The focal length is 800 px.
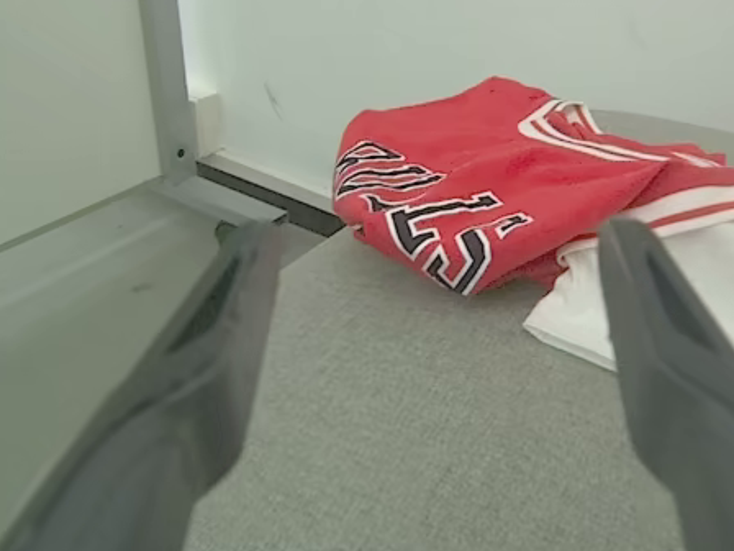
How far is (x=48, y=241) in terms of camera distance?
1.041m

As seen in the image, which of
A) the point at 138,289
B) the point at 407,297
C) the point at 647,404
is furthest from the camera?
the point at 138,289

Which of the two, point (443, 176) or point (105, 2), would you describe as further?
point (105, 2)

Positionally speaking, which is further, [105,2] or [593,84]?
[105,2]

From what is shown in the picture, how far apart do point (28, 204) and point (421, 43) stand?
49.5 cm

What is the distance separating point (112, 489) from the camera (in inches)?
2.86

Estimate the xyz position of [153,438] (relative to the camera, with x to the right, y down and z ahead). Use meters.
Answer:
(-0.020, 0.015, 0.078)

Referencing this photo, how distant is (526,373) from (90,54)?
801mm

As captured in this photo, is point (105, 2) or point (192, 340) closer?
point (192, 340)

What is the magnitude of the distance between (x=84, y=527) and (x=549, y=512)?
232 millimetres

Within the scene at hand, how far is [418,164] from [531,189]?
0.229ft

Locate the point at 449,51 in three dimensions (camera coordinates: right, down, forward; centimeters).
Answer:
(9.4, -24.9, 87.0)

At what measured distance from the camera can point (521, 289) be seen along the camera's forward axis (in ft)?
1.227

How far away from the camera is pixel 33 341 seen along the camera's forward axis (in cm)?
98.7

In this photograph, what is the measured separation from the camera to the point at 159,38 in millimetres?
1010

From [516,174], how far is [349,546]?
0.209 m

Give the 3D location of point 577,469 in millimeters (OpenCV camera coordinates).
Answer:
(77, 70, 287)

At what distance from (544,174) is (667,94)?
418 millimetres

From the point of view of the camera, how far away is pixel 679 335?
84 mm

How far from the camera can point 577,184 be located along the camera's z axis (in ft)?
1.144

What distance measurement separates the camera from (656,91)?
745mm

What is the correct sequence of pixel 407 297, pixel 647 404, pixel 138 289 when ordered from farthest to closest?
pixel 138 289 → pixel 407 297 → pixel 647 404

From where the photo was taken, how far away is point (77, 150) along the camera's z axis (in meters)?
0.987
